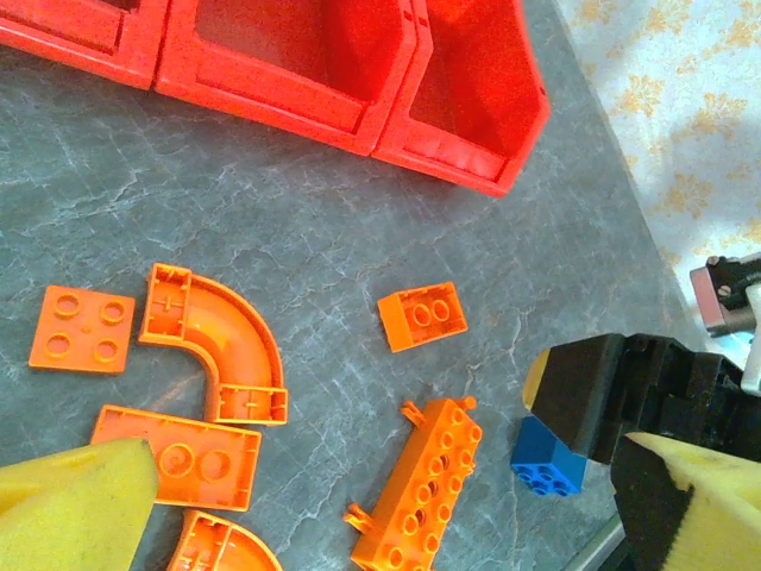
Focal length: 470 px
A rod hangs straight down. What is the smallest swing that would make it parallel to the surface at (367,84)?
2°

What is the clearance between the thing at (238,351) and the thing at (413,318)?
7.2 centimetres

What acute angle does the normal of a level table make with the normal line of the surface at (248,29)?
1°

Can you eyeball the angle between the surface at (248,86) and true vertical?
39°

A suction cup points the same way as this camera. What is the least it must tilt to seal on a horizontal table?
41°

